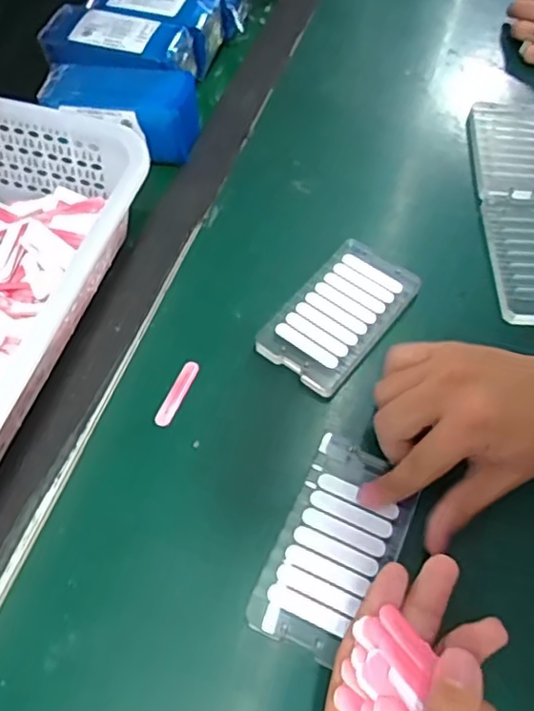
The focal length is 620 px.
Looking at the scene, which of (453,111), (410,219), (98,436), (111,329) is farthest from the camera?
(453,111)

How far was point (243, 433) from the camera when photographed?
0.417 metres

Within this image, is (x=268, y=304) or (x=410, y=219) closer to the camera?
(x=268, y=304)

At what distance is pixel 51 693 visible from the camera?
0.338m

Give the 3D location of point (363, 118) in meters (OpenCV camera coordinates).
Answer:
(0.094, -0.229, 0.591)

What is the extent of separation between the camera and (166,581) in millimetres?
370

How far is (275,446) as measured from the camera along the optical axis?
1.354 feet

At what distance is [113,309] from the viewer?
45.9 centimetres

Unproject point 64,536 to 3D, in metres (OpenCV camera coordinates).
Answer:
(-0.121, 0.107, 0.378)

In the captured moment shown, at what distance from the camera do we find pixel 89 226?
48.3 centimetres

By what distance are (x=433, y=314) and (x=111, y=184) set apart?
272mm

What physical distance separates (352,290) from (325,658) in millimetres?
247

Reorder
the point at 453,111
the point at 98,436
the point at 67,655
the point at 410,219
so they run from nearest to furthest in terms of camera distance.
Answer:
the point at 67,655, the point at 98,436, the point at 410,219, the point at 453,111

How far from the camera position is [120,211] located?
467 mm

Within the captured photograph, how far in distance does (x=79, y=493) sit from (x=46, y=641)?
0.083 meters

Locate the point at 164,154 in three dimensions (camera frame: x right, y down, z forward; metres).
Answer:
(-0.090, -0.176, 0.540)

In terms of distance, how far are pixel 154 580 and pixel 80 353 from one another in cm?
16.7

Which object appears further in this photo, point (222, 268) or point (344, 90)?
point (344, 90)

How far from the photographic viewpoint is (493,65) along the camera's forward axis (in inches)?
25.16

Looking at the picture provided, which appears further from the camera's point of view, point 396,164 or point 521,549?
point 396,164

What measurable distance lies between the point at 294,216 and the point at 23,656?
0.358 meters

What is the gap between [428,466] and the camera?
35.7 centimetres

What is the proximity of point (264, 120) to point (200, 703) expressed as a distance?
468mm
